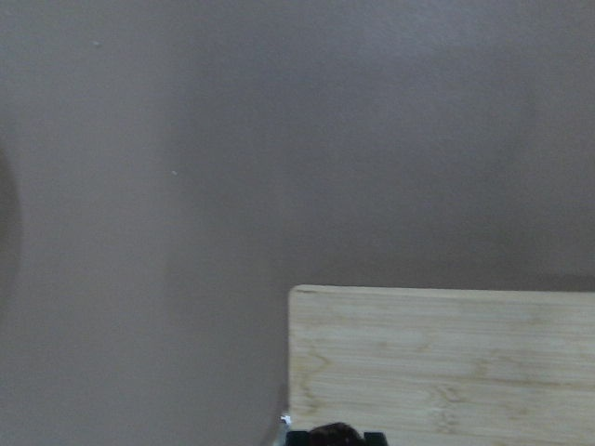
### What is the distance between the camera and the spot at <458, 286>? [inches] Tell me briefly.
I'd estimate 9 inches.

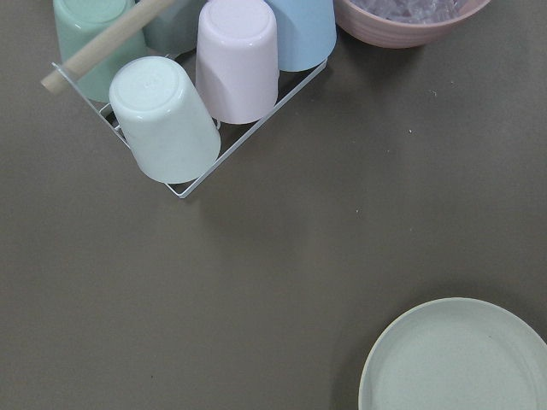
### What is the distance between the camera and the spot at <197, 190>? [inches] Tell me briefly.
I'd estimate 17 inches.

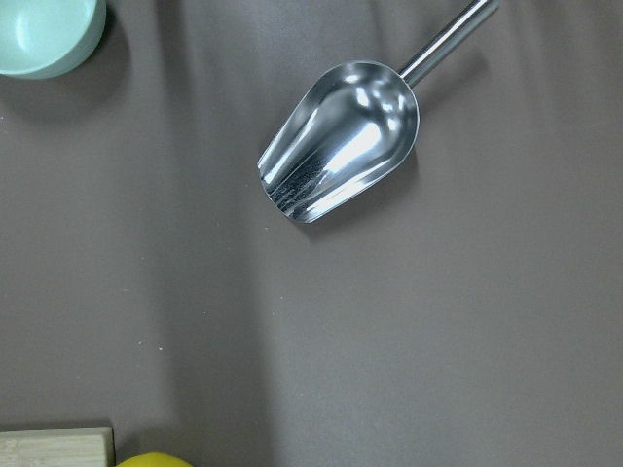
### What is the distance between the camera and the spot at <268, 367>? [inches] Tell me briefly.
I'd estimate 16 inches.

